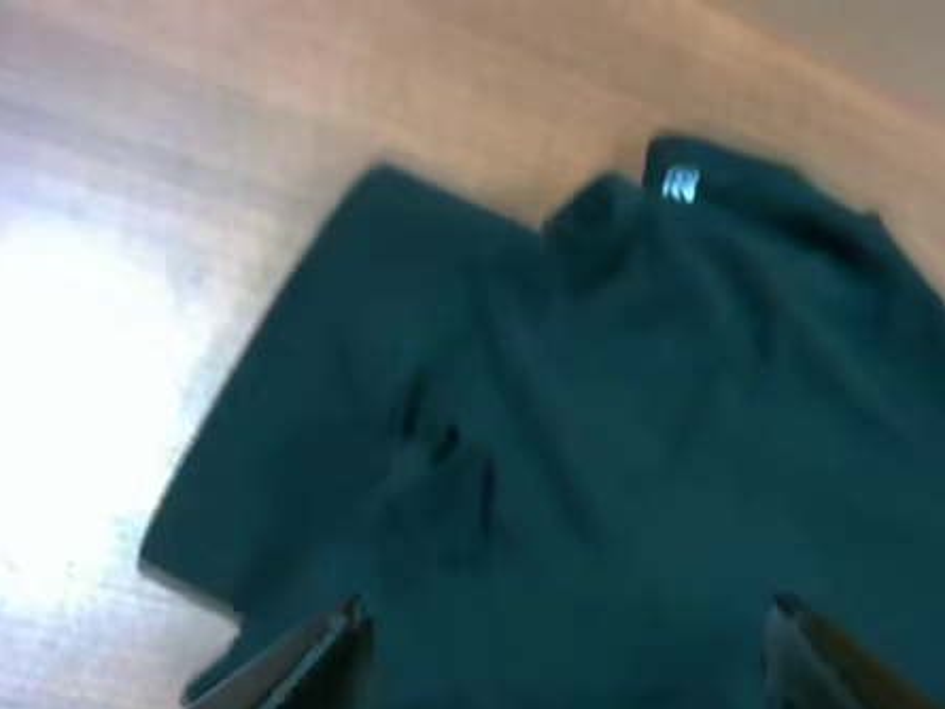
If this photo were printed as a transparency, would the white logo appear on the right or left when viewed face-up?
right

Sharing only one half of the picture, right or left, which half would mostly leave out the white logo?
left

